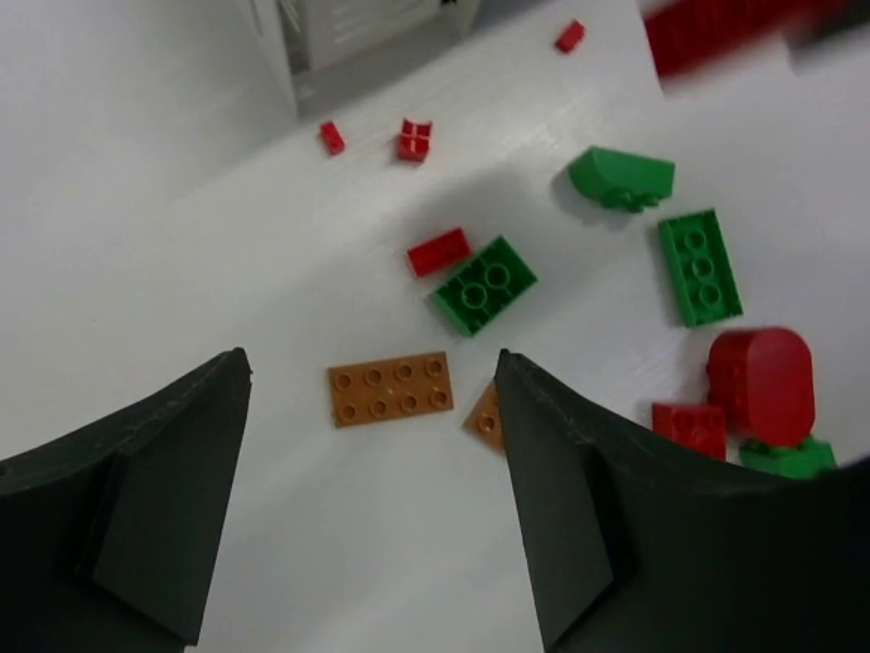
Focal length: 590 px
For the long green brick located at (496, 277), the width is 3 centimetres.
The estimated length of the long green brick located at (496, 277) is 5 centimetres.
